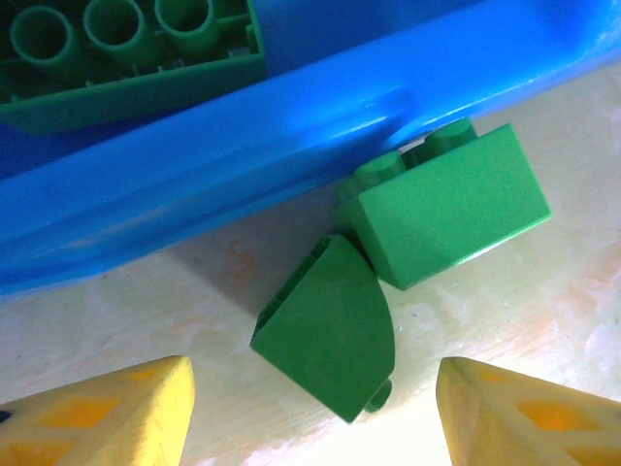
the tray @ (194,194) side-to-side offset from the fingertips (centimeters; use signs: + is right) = -1.9
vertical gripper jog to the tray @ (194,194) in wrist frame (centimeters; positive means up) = +4.8
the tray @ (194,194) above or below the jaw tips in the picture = above
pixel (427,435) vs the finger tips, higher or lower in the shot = lower
